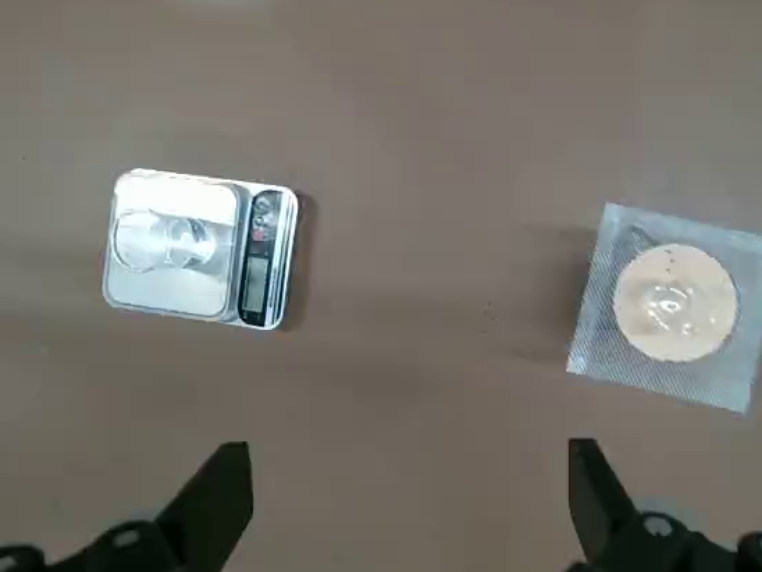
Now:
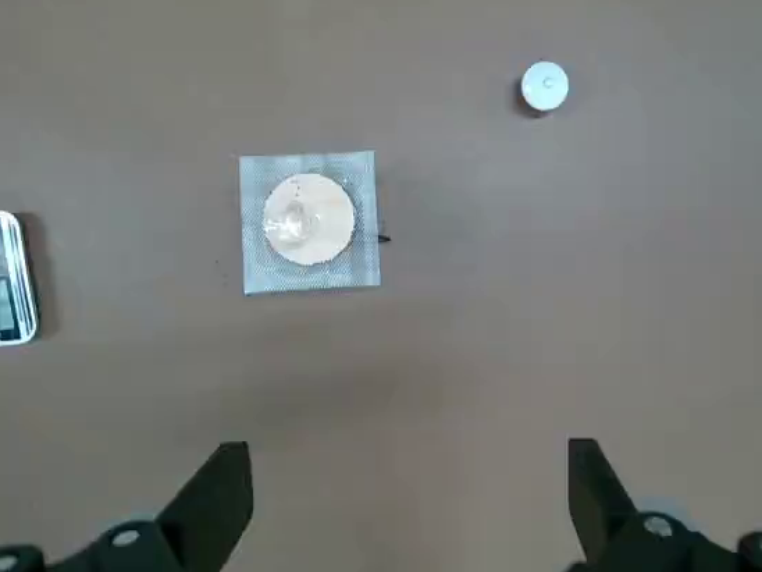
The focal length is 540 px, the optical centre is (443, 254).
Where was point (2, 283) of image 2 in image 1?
[264, 262]
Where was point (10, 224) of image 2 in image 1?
[290, 201]
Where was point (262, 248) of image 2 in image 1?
[604, 321]
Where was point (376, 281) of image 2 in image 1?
[740, 407]
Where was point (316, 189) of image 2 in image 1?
[694, 269]
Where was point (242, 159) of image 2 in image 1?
[608, 206]
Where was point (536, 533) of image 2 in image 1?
out of view
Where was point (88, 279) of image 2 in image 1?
[345, 280]
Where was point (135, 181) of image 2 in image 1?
[426, 188]
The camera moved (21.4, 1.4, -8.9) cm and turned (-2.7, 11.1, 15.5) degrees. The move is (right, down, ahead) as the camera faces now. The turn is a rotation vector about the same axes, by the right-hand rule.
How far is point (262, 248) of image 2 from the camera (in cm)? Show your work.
In image 1: (604, 321)
Lens distortion: small
With the camera's turn undone = (604, 321) rotated by (2.7, -11.1, -15.5) degrees = (504, 264)
Disparity in x = 504 - 262 = 242 px
Pixels from centre = 504 - 443 = 61 px
Depth = (focal length * move right - pixels from centre * move ahead) / disparity = (540 * 21.4 - 61 * (-8.9)) / 242 = (11556 - (-542.9)) / 242 = 12098.9 / 242 = 50.0 cm
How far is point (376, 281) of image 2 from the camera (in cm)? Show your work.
In image 1: (740, 407)
Lens distortion: small
With the camera's turn undone = (740, 407) rotated by (2.7, -11.1, -15.5) degrees = (638, 305)
Disparity in x = 638 - 376 = 262 px
Pixels from centre = 638 - 443 = 195 px
Depth = (focal length * move right - pixels from centre * move ahead) / disparity = (540 * 21.4 - 195 * (-8.9)) / 262 = (11556 - (-1735.5)) / 262 = 13291.5 / 262 = 50.7 cm
